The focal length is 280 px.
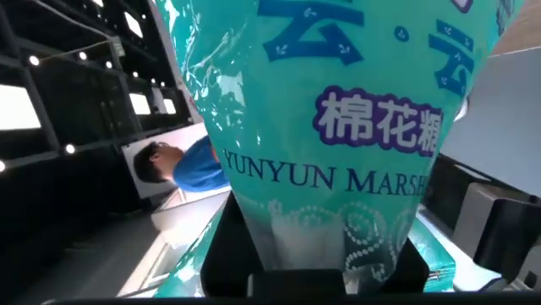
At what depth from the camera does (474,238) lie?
49.5 centimetres

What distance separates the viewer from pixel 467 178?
0.513 m

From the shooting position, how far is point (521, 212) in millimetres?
438

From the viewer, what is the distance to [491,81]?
1.095 metres
